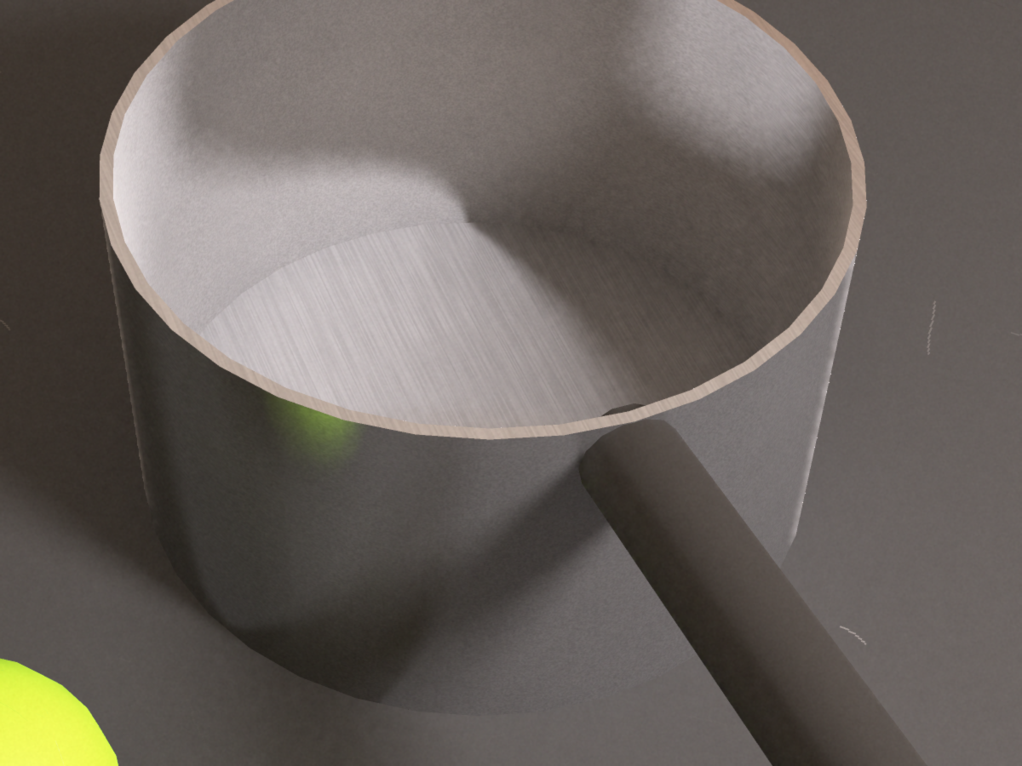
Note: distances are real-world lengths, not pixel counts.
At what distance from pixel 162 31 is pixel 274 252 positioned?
0.375ft

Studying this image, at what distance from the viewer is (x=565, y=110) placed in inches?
25.19

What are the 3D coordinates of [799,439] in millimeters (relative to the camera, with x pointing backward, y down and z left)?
(-552, 13, -64)

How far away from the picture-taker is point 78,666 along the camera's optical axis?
567 millimetres

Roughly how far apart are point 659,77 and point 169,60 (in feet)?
0.409

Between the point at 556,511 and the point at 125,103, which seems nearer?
the point at 556,511

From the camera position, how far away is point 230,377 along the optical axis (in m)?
0.503

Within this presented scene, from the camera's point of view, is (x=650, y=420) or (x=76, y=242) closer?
(x=650, y=420)

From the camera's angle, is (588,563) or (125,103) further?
(125,103)

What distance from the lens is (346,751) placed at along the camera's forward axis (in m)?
0.553

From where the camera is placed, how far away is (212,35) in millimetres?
588

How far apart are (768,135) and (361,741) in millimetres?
176

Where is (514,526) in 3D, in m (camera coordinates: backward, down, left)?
(-0.512, 0.030, -0.001)

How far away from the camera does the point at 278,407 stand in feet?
1.638

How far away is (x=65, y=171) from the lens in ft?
2.251

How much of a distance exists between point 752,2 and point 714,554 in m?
0.325

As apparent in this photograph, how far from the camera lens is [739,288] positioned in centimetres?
63.8
